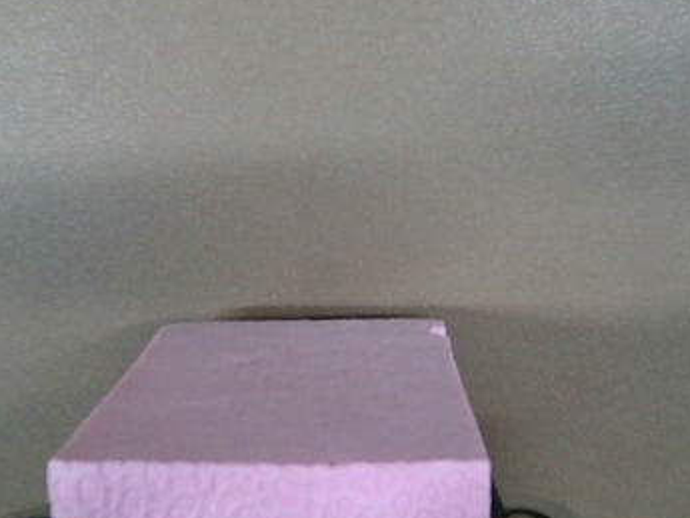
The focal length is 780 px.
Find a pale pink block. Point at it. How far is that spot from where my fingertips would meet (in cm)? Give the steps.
Where the fingertips would meet: at (299, 449), depth ≈ 16.4 cm
Pale pink block: at (299, 439), depth ≈ 11.2 cm
Forward = object depth - fingertip depth = 11.2 - 16.4 = -5.2 cm
Right of the fingertips ≈ 0.3 cm
Down from the fingertips ≈ -2.0 cm
Total distance = √(forward² + right² + down²) = √((-5.2)² + 0.3² + (-2.0)²) = 5.6 cm
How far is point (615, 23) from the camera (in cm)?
16.7
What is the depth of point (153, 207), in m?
0.178
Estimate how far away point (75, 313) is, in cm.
18.2
